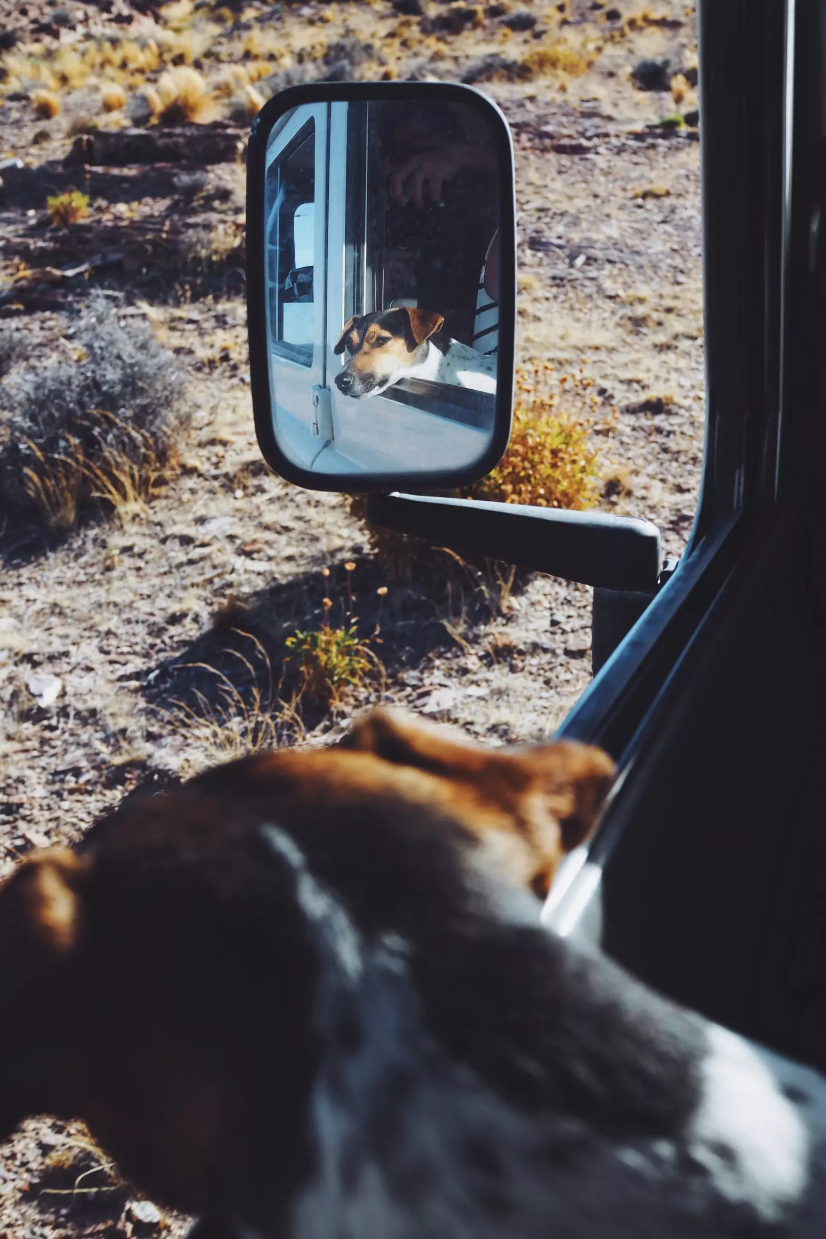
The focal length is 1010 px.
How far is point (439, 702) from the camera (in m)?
4.484
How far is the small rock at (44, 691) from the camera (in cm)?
483.2
